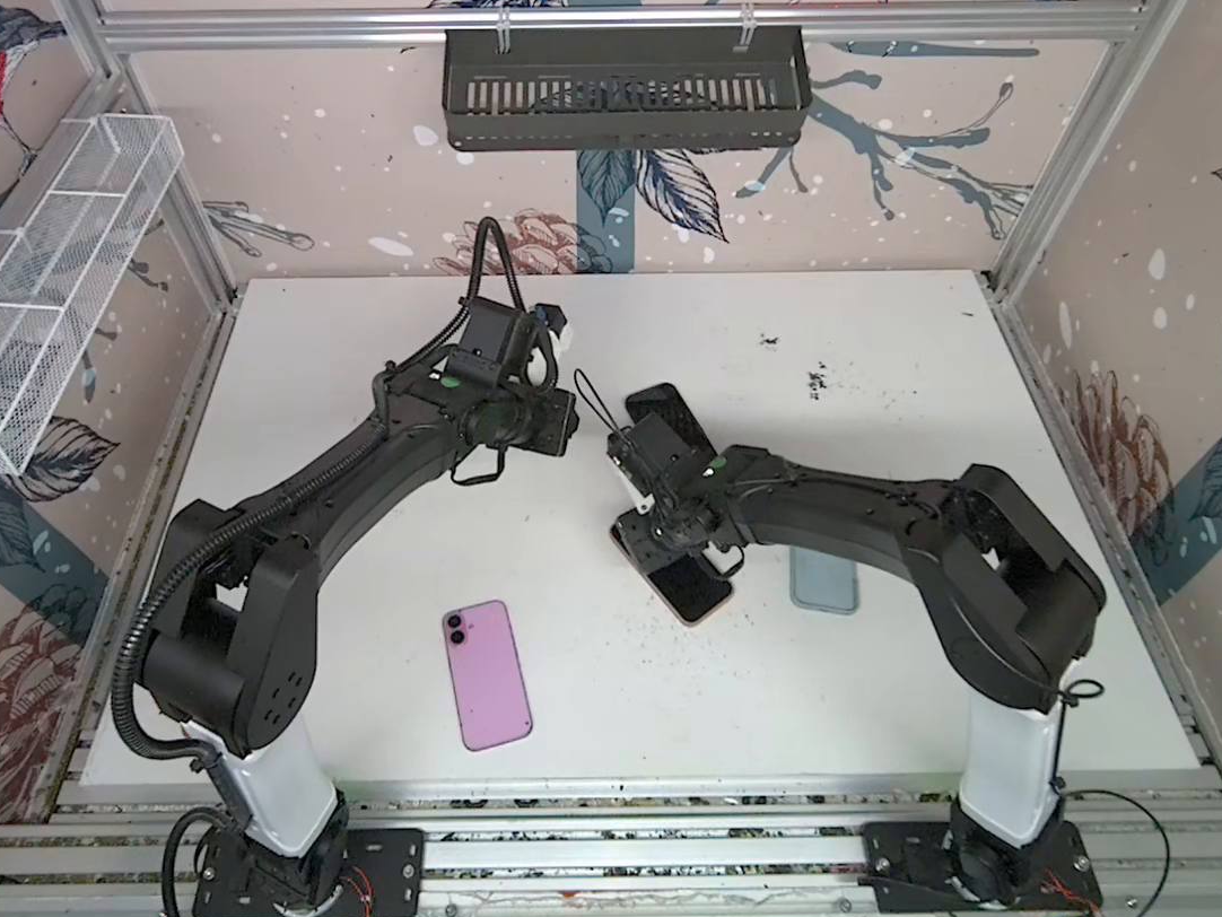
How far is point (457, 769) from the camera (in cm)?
81.9
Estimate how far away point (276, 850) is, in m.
0.63
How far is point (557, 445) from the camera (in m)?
0.80
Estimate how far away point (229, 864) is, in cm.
75.1
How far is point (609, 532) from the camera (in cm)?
95.1
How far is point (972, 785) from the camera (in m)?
0.63
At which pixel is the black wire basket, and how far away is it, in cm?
(499, 93), 95.8 cm
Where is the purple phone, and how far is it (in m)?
(489, 697), 0.855 m
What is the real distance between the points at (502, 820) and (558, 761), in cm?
7.4
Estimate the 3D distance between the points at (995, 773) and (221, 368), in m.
1.01
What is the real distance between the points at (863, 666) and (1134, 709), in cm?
26.9
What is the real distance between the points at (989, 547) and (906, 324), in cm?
68.7
